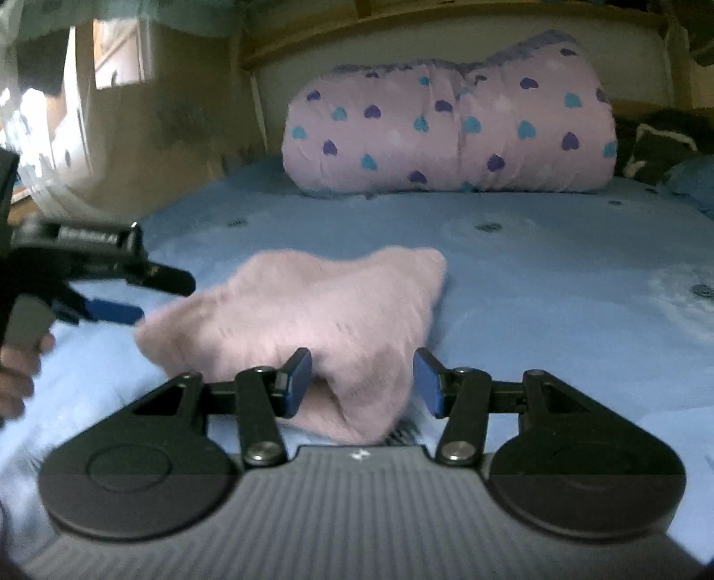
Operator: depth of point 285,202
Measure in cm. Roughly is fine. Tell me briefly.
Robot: Somewhere near 93 centimeters.
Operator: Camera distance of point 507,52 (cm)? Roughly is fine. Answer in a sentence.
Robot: It's roughly 71 centimeters from the lens.
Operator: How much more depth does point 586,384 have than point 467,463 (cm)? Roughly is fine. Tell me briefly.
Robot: 15 centimeters more distance.
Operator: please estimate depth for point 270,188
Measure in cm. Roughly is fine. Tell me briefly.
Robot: Approximately 118 centimeters.
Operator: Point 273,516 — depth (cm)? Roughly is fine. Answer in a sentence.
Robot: I'd estimate 4 centimeters.
